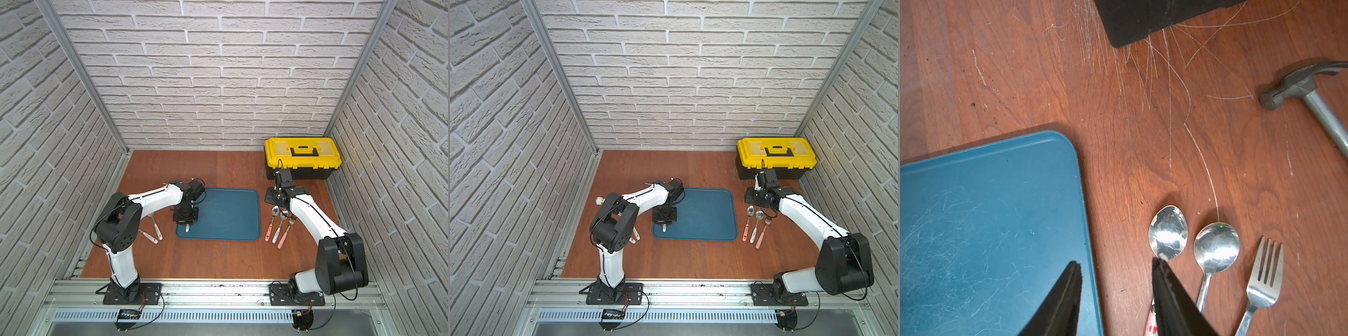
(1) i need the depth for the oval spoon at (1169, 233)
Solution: 177 mm.
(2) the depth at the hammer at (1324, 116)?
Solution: 167 mm.
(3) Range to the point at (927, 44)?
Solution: 255 mm.
